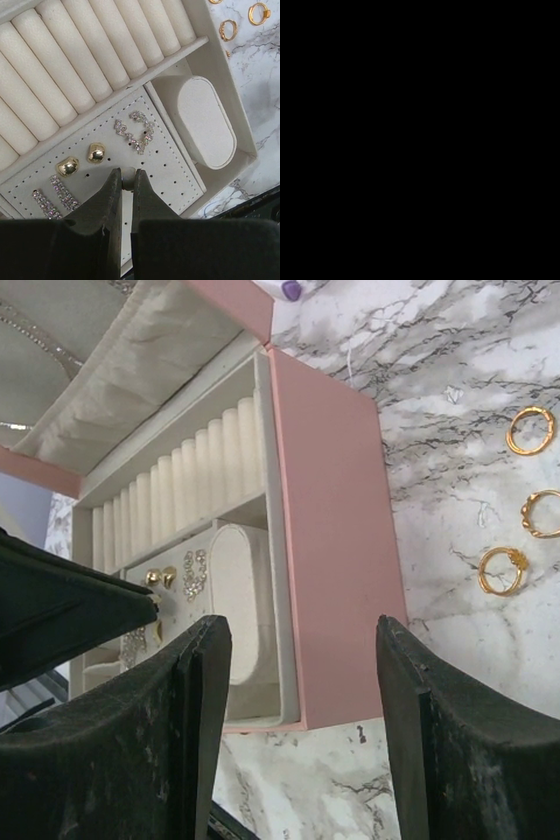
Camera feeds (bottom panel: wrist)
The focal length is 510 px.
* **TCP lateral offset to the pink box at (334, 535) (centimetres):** right: 1.2
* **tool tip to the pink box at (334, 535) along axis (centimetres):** 7.6
